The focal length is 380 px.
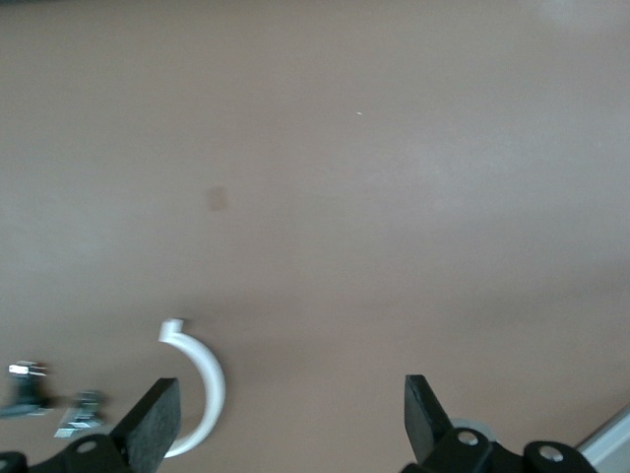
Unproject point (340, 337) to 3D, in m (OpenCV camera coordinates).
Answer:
(0.029, 0.127, 0.503)

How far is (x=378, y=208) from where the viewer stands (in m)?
0.50

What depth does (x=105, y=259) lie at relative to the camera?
19.51 inches

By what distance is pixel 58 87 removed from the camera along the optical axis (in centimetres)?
48.8

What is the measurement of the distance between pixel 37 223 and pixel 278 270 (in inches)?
12.56

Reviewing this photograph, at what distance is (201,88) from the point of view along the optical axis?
492 mm

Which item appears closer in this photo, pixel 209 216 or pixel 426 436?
pixel 426 436

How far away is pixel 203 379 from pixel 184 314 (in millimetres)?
89

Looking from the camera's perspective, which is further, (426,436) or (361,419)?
(361,419)

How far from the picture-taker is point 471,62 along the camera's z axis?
49.7 centimetres

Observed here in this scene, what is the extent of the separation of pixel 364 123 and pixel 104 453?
463 millimetres

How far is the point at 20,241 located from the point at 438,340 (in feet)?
1.85

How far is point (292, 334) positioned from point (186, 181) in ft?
0.80

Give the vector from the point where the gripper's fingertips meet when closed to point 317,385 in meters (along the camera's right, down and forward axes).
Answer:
(0.010, 0.130, 0.340)

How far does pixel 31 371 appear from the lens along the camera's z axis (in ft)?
1.61

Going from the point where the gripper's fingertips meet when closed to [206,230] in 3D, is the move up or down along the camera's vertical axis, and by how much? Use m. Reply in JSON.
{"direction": "up", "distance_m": 0.076}

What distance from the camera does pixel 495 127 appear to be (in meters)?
0.50

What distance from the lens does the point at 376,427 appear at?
50.7 cm

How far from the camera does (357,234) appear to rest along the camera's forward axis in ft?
1.64

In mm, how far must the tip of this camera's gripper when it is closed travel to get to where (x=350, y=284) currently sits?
342

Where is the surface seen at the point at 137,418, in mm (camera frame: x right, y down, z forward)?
(-57, 56, 119)

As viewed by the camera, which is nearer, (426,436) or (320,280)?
(426,436)

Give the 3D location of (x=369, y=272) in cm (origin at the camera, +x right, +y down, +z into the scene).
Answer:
(6.8, 4.2, 50.2)

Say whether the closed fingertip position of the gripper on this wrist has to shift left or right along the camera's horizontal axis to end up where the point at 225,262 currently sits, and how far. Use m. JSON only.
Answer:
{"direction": "left", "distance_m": 0.110}

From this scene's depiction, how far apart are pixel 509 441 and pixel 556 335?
157 millimetres
